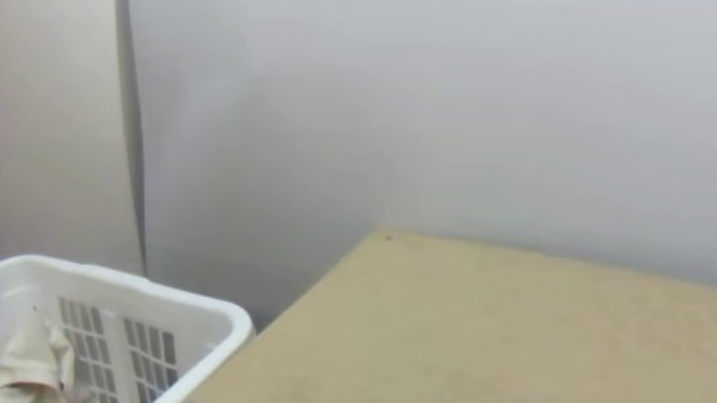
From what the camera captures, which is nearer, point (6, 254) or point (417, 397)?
point (417, 397)

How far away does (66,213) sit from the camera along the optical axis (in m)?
0.86

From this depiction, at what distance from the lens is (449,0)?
0.53 meters

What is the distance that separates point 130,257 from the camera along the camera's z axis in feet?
2.71

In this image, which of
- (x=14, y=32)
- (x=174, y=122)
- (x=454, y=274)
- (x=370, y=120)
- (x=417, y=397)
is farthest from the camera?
(x=14, y=32)

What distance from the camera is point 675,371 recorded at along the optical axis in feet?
1.13

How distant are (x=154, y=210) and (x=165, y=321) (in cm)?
32.3

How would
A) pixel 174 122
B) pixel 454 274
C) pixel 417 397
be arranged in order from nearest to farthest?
pixel 417 397, pixel 454 274, pixel 174 122

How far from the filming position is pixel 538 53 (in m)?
0.52

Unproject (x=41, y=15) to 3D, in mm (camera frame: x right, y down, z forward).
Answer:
(-541, -348, 759)

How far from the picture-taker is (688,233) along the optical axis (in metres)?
0.50

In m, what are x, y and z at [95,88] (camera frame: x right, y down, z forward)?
(-0.414, -0.194, 0.754)

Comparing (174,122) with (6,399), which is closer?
(6,399)

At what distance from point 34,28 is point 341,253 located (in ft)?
2.25

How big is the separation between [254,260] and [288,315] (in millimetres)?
289

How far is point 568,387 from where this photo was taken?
334 mm

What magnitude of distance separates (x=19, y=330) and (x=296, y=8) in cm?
50.8

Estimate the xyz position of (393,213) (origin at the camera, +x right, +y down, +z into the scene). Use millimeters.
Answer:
(41, 14, 621)

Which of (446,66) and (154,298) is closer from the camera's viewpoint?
(154,298)

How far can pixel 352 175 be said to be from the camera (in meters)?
0.62

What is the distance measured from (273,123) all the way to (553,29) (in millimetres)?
347

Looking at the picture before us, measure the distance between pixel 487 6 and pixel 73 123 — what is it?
670 mm

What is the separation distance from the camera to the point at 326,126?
24.40 inches
